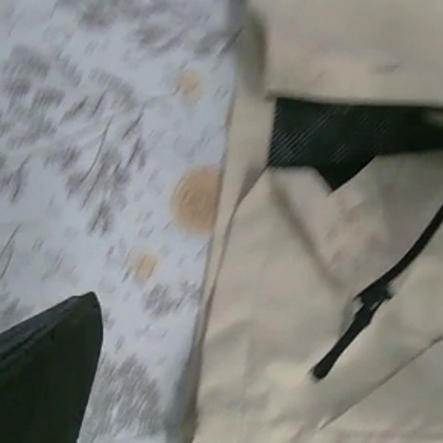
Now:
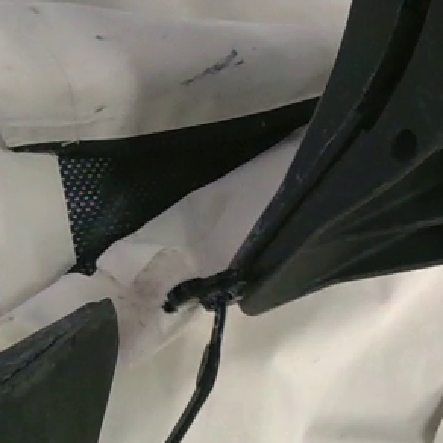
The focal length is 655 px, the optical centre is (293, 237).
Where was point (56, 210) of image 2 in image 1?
[265, 131]
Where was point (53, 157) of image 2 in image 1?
[273, 102]
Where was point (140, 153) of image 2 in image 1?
[317, 116]
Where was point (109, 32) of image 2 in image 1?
[328, 46]
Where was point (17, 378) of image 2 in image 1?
on the gripper
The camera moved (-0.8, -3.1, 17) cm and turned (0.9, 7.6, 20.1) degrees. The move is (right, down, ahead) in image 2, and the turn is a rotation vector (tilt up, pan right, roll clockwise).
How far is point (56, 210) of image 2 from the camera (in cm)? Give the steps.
Match in image 1: (265, 131)
Lens distortion: small
Without the rotation = (265, 131) rotated by (-0.9, -7.6, -20.1) degrees = (145, 171)
Disparity in x = 145 − 56 = 89 px
Pixels from centre = 145 − 293 = -148 px
Depth = (focal length × move right − pixels from centre × move ahead) ÷ disparity = (655 × (-0.8) − (-148) × 17) ÷ 89 = (-524 − (-2516)) ÷ 89 = 1992 ÷ 89 = 22.4 cm
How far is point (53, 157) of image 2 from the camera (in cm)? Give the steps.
Match in image 1: (273, 102)
Lens distortion: small
Without the rotation = (273, 102) rotated by (-0.9, -7.6, -20.1) degrees = (143, 141)
Disparity in x = 143 − 53 = 90 px
Pixels from centre = 143 − 293 = -150 px
Depth = (focal length × move right − pixels from centre × move ahead) ÷ disparity = (655 × (-0.8) − (-150) × 17) ÷ 90 = (-524 − (-2550)) ÷ 90 = 2026 ÷ 90 = 22.5 cm
